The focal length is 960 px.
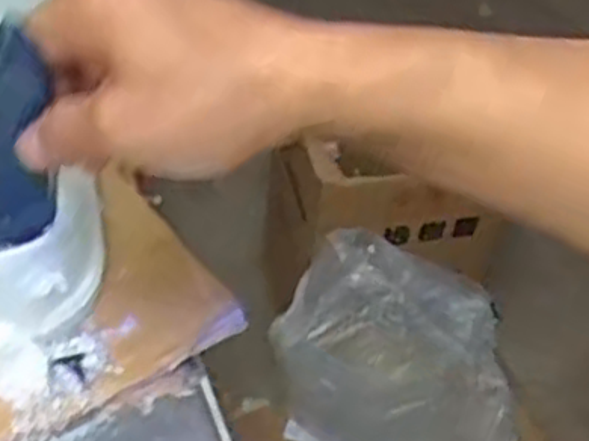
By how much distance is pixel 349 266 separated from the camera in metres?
1.03

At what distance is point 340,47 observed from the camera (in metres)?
0.32

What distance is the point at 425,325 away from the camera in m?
1.01

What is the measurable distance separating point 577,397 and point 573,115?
1.24 metres

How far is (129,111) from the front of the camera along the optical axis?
1.073ft

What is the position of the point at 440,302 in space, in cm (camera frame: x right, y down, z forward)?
(15.8, 9.0, 105.4)

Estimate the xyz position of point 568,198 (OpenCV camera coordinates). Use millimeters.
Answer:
(91, -7, 323)

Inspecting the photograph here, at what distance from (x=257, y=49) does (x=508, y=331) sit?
1.18 m

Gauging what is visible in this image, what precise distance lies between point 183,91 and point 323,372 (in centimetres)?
73.4

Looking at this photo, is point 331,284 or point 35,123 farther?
point 331,284

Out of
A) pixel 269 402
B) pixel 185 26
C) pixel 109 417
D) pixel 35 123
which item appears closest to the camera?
pixel 185 26

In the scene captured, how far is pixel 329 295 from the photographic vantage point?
1.02 meters

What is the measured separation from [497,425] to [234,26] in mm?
819

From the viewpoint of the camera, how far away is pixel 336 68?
0.32 meters

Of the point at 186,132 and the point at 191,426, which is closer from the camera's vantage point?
the point at 186,132

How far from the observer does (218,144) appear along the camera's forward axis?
0.34m

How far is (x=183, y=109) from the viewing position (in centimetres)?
32.9

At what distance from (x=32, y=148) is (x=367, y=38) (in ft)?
0.45

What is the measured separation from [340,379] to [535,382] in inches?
21.88

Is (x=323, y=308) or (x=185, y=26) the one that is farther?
(x=323, y=308)

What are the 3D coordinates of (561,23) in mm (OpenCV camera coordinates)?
(706, -523, 2581)

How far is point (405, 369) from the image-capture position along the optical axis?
1.01 metres

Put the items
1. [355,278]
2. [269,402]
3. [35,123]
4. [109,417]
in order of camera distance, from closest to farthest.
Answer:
1. [35,123]
2. [109,417]
3. [355,278]
4. [269,402]
